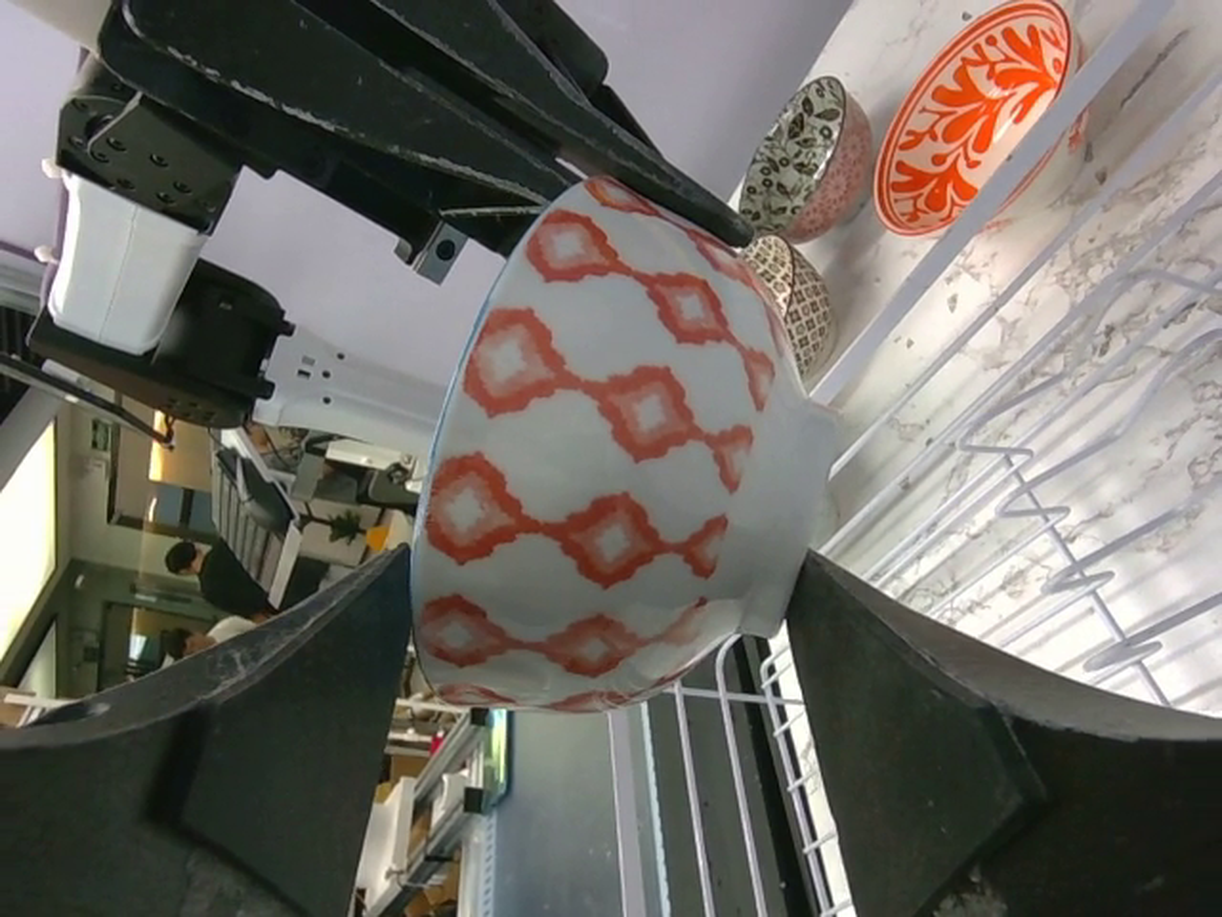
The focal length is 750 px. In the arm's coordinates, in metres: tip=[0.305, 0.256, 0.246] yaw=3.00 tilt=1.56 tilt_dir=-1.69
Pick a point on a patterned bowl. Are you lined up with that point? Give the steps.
Patterned bowl: pixel (833, 176)
Where the gripper would land if it went straight down: right of the picture
Offset right in the picture ≈ -0.038 m
Offset up in the picture ≈ 0.361 m
Picture right, in the arm's axes = (cos(yaw), sin(yaw)) = (cos(3.00), sin(3.00)) = (-0.990, 0.141)
Picture up, in the arm's axes = (-sin(yaw), cos(yaw)) = (-0.141, -0.990)
Move = offset right * picture right + offset up * picture up = -0.038 * (-0.990, 0.141) + 0.361 * (-0.141, -0.990) = (-0.013, -0.363) m
Target = tip + move = (0.305, 0.256) + (-0.013, -0.363) = (0.292, -0.107) m
Length of the move = sqrt((-0.013)^2 + (-0.363)^2) = 0.363 m
Lined up (within 0.02 m)? 0.363 >= 0.02, so no
